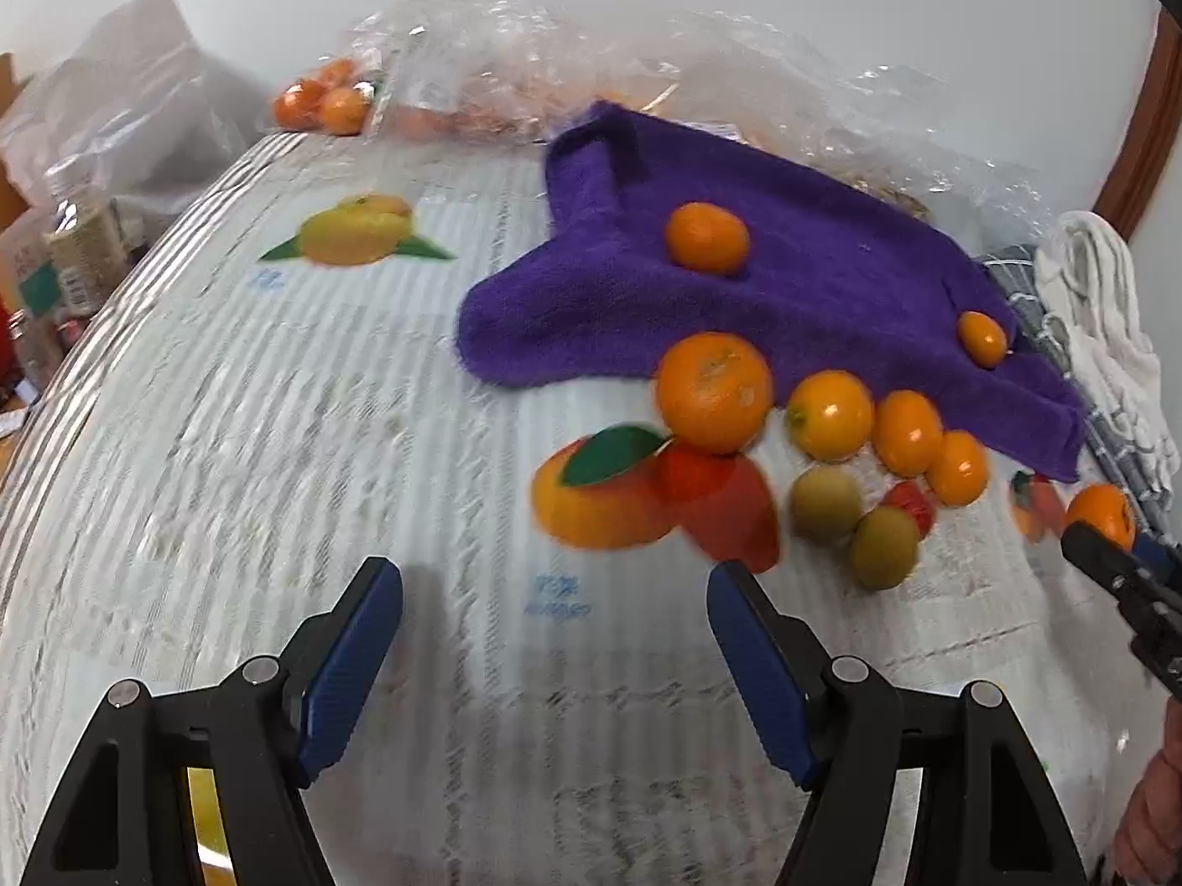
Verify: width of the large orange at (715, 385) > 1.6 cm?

Yep

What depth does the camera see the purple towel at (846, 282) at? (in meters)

Maybe 0.271 m.

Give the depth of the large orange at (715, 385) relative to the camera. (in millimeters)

Around 154 mm.

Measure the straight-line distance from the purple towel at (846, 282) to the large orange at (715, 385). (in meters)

Close to 0.190 m.

